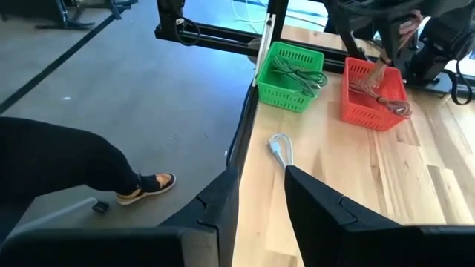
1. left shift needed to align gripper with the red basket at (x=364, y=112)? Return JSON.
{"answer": false}
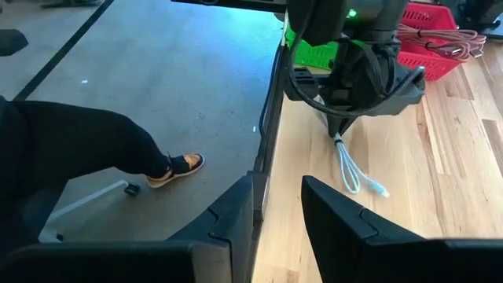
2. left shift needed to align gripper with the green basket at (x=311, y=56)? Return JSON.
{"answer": false}
